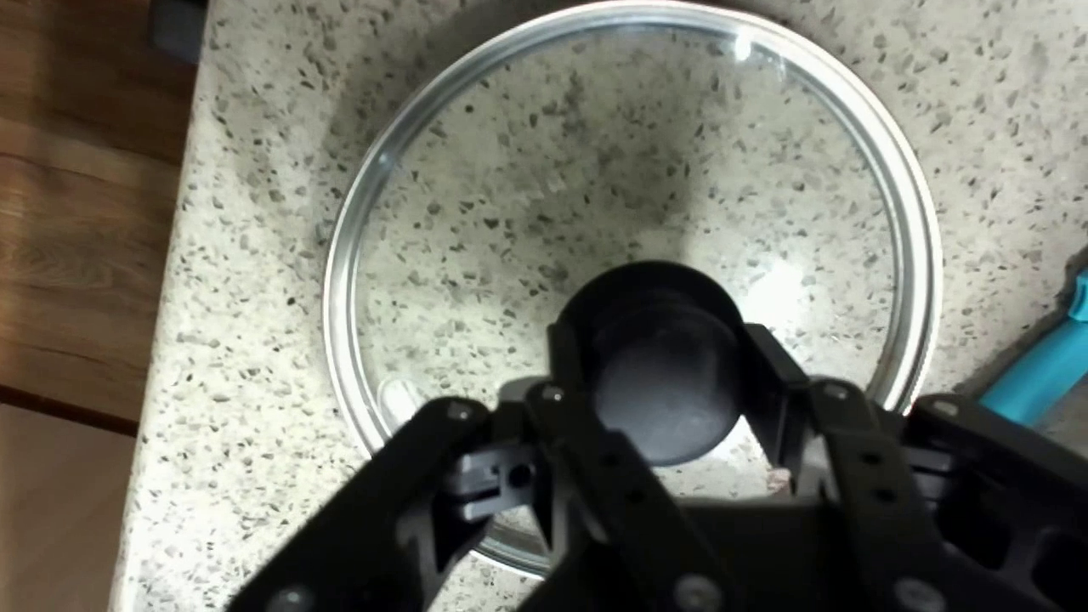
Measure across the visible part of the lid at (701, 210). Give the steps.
Physical span ≈ 18.7 cm
Edge pixels: (333, 240), (927, 192)
Apparent span = √((927 - 333)² + (240 - 192)²) = 596 px
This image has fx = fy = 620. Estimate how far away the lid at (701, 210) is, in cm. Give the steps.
Distance = focal length × physical span / apparent span = 620 × 18.7 / 596 = 19.5 cm
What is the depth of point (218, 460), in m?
0.222
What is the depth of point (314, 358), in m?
0.212
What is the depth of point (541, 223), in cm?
20.0
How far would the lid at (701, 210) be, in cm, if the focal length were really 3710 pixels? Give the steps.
Distance = focal length × physical span / apparent span = 3710 × 18.7 / 596 = 116.4 cm
